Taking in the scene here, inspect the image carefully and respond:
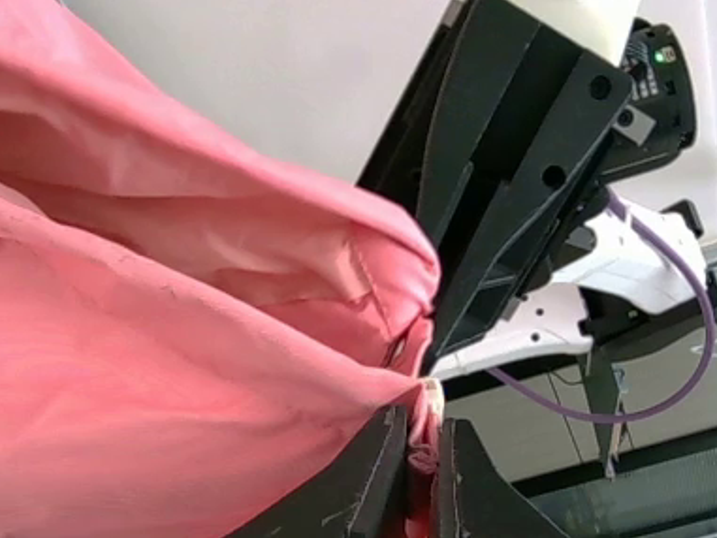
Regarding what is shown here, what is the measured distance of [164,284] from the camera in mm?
165

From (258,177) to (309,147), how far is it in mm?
675

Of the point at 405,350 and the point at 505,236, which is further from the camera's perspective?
the point at 505,236

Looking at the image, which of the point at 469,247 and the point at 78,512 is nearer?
the point at 78,512

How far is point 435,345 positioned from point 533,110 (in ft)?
0.276

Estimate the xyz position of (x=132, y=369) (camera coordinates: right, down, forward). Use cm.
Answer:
(-4.9, 2.3, 16.9)

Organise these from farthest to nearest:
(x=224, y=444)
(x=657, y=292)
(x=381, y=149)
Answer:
1. (x=657, y=292)
2. (x=381, y=149)
3. (x=224, y=444)

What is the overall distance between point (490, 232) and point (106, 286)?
104mm

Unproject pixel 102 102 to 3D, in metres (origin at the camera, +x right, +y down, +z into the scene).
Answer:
(-0.056, -0.036, 0.177)

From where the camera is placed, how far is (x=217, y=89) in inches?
31.69

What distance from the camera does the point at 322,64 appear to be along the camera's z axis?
786 millimetres

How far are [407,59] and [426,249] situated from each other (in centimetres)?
62.1

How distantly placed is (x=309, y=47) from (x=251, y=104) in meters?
0.089

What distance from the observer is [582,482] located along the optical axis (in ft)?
12.738

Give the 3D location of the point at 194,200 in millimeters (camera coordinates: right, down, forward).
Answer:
(-39, -16, 186)

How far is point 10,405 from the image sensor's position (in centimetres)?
16.8

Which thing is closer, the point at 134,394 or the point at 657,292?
the point at 134,394

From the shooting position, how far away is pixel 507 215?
0.218m

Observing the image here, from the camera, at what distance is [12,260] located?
0.596ft

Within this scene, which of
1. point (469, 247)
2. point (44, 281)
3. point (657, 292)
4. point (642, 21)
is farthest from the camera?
point (657, 292)

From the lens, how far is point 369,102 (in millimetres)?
811

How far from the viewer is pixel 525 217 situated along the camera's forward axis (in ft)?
0.718

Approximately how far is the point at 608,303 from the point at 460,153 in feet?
1.320
